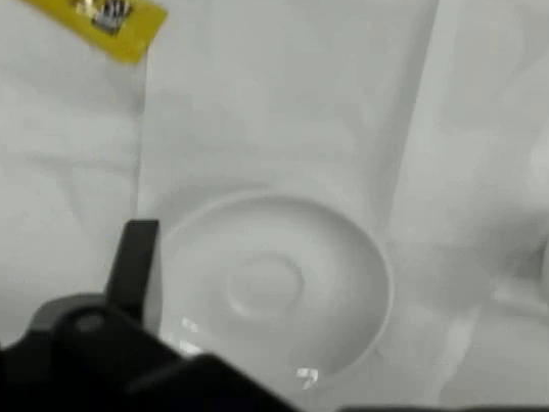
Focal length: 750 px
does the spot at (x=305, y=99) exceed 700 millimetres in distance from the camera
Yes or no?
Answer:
no
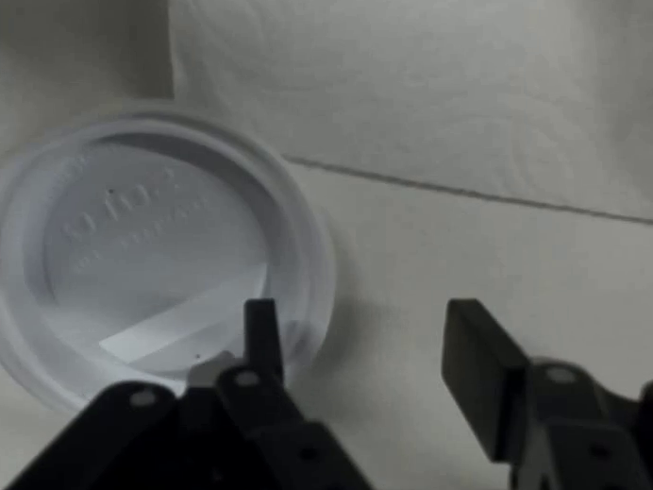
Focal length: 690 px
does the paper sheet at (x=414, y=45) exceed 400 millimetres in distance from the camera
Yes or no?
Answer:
no
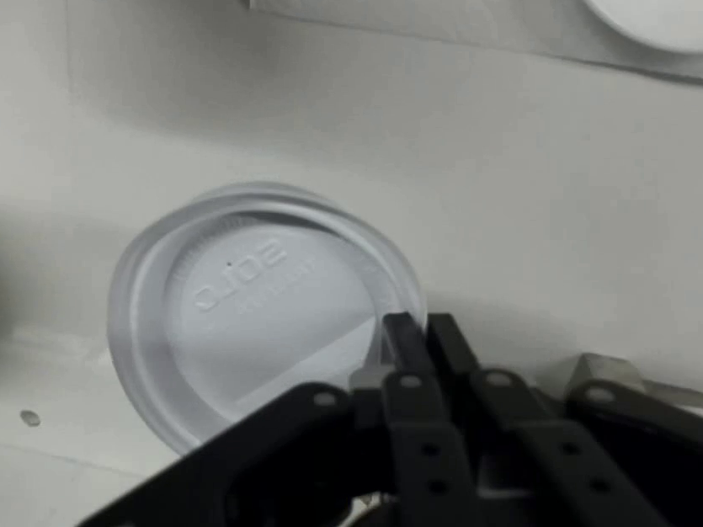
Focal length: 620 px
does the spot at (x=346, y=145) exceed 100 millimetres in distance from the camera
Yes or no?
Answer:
yes
